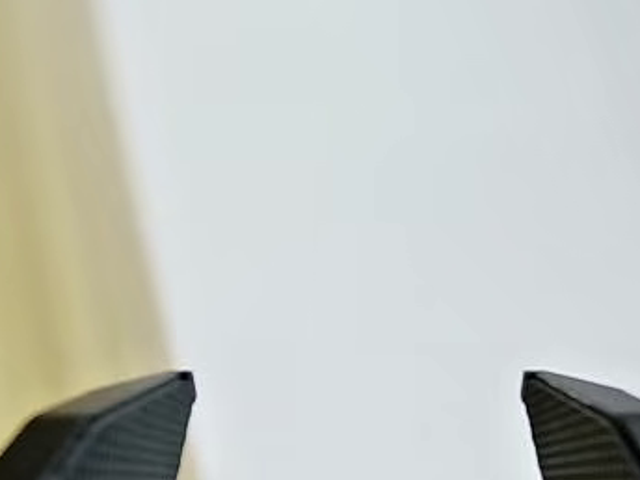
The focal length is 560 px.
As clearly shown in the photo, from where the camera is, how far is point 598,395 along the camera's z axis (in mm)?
78

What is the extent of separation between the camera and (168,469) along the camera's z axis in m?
0.085

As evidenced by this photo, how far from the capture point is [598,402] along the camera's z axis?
0.241 ft

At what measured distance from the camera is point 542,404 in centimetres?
8.9

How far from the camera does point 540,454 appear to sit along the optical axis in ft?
0.295

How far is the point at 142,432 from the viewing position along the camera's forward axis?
0.248 feet

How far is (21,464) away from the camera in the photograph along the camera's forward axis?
0.193ft
